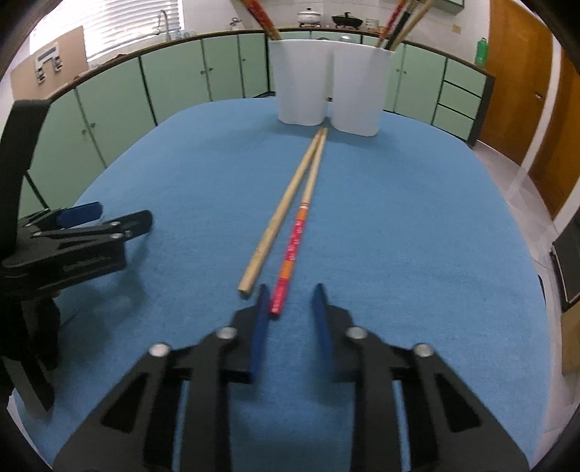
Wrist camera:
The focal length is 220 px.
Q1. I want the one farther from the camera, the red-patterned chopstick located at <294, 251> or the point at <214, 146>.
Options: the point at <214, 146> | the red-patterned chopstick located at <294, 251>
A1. the point at <214, 146>

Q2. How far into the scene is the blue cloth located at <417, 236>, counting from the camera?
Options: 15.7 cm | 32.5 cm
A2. 15.7 cm

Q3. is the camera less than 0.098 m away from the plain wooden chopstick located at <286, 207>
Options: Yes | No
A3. No

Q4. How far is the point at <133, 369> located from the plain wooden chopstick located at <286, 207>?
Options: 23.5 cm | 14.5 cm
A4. 14.5 cm

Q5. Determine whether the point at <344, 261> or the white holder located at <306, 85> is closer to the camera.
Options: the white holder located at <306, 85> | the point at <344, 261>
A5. the point at <344, 261>

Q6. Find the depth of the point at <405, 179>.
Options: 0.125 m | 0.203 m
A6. 0.203 m

